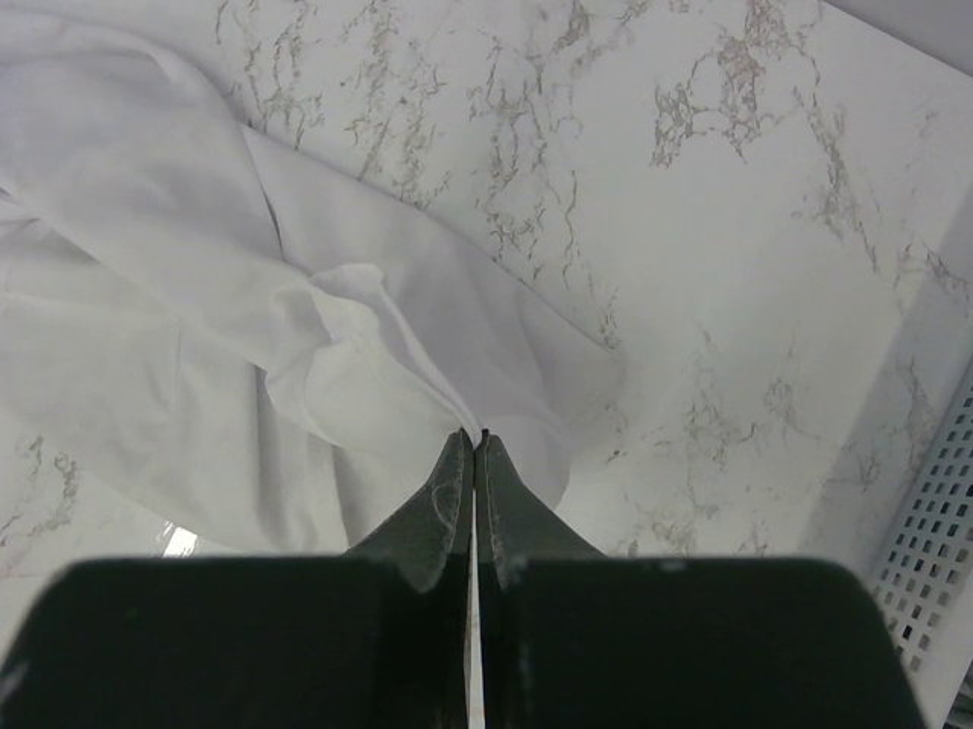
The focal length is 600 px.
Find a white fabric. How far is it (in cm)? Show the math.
Location: (254, 340)
Edge pixels: (126, 492), (333, 171)
Span in the image = √((333 - 126)² + (492 - 171)²) = 382 px
True span ≈ 21.5 cm
Depth = focal length × true span / span in the image = 600 × 21.5 / 382 = 33.8 cm
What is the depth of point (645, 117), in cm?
34.7
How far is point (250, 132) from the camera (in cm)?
32.8
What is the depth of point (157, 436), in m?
0.33
